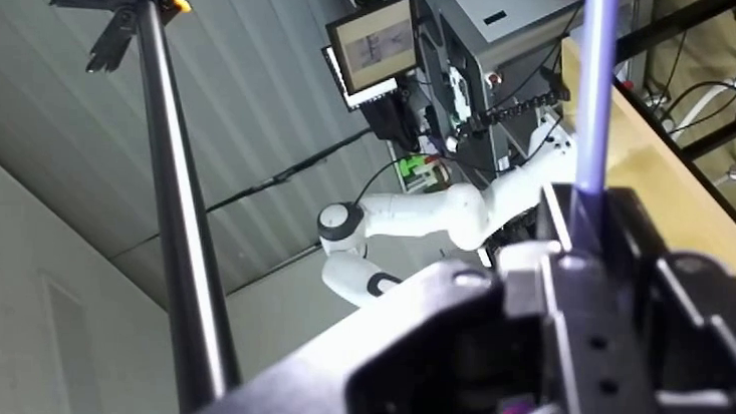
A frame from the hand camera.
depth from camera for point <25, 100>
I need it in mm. 3621 mm, roughly.
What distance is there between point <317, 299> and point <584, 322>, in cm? Roughly 522.0 cm in a straight line.
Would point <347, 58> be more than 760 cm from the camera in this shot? No
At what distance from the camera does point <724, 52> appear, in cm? Looks like 251.4 cm.
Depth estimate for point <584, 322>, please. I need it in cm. That's 10.2 cm.
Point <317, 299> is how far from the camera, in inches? The depth is 207.6 in.
